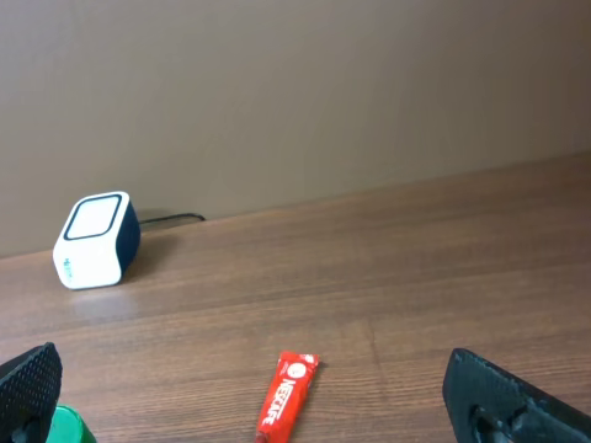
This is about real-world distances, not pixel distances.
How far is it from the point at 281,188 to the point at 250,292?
0.227 metres

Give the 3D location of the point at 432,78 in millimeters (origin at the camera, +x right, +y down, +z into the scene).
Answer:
(187, -198, 571)

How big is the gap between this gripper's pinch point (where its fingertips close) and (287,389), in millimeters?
227

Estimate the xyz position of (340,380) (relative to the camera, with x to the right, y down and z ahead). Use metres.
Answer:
(0.035, 0.126, 0.320)

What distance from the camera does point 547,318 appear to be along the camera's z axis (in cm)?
35.1

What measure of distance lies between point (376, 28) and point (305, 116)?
14.3 cm

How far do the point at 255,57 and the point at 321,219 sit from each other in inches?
9.53

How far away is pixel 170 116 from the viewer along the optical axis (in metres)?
0.564

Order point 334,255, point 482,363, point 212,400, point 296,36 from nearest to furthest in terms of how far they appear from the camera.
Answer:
1. point 482,363
2. point 212,400
3. point 334,255
4. point 296,36

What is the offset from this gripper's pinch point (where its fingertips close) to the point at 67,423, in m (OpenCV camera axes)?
(-0.120, 0.082, 0.120)

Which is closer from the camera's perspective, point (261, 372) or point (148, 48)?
point (261, 372)

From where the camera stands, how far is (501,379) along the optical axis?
0.261ft

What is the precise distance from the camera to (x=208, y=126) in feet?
1.887

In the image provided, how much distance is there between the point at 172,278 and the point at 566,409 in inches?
18.50

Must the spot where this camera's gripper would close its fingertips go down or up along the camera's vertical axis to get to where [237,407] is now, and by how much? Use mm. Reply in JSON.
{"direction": "down", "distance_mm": 110}

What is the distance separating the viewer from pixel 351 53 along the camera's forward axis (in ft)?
1.791

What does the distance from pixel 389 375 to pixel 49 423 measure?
0.904 ft

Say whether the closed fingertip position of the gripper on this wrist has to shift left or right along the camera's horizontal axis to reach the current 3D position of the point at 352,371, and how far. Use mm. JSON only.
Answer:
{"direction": "right", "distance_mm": 55}

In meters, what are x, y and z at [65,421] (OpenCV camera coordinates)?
(-0.132, 0.115, 0.215)

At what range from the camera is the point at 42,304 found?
1.595ft

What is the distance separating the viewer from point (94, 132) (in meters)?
0.565

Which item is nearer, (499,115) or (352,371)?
(352,371)

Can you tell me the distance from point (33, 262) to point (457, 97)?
0.691 meters

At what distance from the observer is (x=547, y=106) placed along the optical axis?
0.601 metres

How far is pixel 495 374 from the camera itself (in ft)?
0.267

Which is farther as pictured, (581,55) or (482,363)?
(581,55)

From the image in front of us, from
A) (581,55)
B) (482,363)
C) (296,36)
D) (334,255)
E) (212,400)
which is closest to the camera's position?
(482,363)
